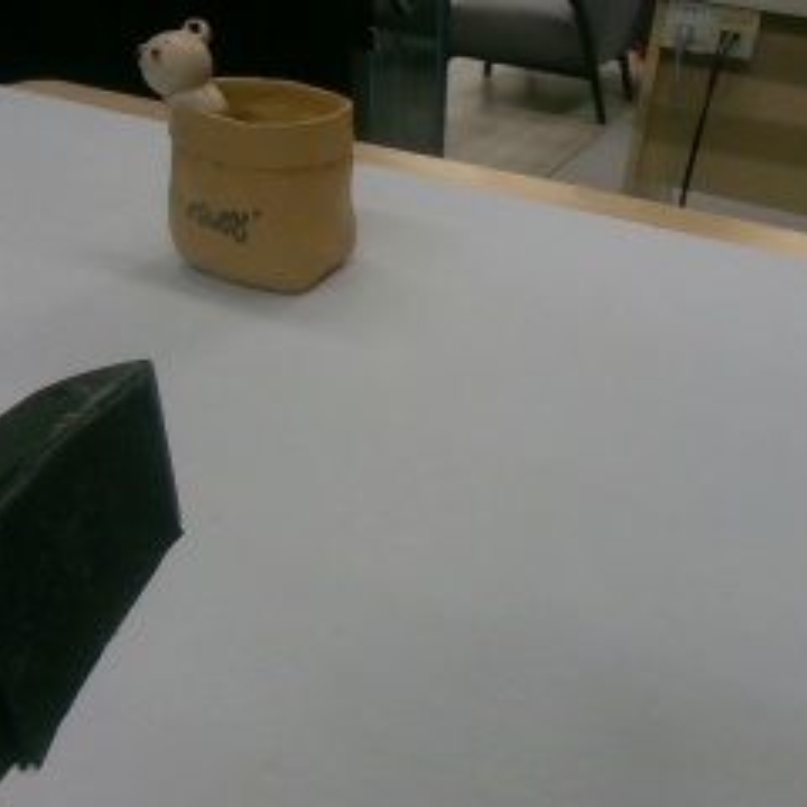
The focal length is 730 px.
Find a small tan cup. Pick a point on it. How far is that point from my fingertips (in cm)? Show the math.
Where the fingertips would meet: pixel (540, 445), depth ~ 11.2 cm
Small tan cup: pixel (260, 193), depth ~ 30.7 cm
Ahead = object depth - fingertip depth = 30.7 - 11.2 = 19.5 cm
Right of the fingertips ~ -10.2 cm
Down from the fingertips ~ -9.5 cm
Total distance = sqrt(ahead**2 + right**2 + down**2) = sqrt(19.5**2 + (-10.2)**2 + (-9.5)**2) = 24.0 cm
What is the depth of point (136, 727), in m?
0.167
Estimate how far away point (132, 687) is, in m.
0.175
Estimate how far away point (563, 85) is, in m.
3.958
